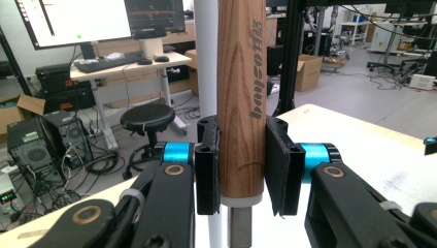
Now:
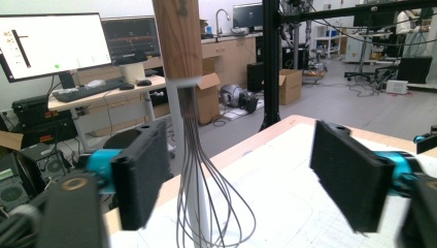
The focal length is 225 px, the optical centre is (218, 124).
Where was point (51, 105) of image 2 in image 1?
[72, 75]
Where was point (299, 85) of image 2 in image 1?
[317, 72]
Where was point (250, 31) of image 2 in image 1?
[273, 11]
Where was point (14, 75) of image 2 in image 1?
[40, 43]
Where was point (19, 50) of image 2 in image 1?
[44, 18]
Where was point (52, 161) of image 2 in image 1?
[72, 128]
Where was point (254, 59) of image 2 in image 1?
[273, 41]
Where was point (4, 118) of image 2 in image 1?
[28, 83]
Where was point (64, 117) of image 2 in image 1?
[83, 86]
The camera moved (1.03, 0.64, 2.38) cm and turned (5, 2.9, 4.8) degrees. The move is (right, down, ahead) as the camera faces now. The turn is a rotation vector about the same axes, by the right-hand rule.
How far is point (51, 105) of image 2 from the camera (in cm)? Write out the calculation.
Match in image 1: (72, 75)
Lens distortion: small
Without the rotation = (72, 75) rotated by (-5, -2.9, -4.8) degrees = (54, 107)
Disparity in x = 54 − 51 = 3 px, too small to triangulate
Depth by eye ≈ 136.2 cm
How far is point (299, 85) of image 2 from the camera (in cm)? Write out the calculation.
Match in image 1: (317, 72)
Lens distortion: small
Without the rotation = (317, 72) rotated by (-5, -2.9, -4.8) degrees = (298, 86)
Disparity in x = 298 − 299 = -1 px, too small to triangulate
Depth by eye ≈ 304.6 cm
